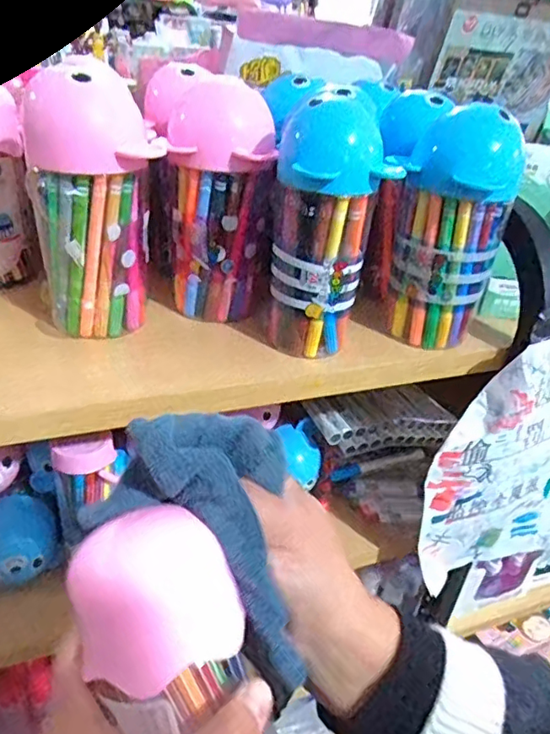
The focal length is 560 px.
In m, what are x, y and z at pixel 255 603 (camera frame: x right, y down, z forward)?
(-0.009, 0.106, 0.252)

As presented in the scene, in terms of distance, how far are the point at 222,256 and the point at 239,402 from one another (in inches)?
5.19

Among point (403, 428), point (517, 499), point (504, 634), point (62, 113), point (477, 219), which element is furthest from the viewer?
point (504, 634)

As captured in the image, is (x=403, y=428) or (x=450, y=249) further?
(x=403, y=428)

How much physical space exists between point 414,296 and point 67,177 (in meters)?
0.29

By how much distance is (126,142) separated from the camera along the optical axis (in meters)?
0.42

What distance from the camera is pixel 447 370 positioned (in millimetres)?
508

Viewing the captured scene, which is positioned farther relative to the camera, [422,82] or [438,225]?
[422,82]

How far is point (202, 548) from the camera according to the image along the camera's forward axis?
0.24 meters

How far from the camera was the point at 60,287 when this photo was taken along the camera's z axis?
45.5cm

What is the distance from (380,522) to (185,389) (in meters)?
0.33

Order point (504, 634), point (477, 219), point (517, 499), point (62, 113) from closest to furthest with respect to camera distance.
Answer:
point (62, 113) → point (477, 219) → point (517, 499) → point (504, 634)

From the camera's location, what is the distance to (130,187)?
43.2cm

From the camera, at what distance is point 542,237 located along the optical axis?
0.49m

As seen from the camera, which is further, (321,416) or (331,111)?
(321,416)

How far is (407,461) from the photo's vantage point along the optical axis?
705 mm

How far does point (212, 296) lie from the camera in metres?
0.51

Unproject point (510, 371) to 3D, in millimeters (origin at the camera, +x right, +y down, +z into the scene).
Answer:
(203, 4, 484)

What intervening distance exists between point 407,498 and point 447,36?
20.98 inches

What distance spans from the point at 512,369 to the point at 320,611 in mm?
303

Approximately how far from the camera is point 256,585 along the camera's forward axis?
254mm

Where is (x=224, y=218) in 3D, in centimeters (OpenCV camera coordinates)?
(-4.2, -12.3, 46.8)

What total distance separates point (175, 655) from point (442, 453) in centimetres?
35.6
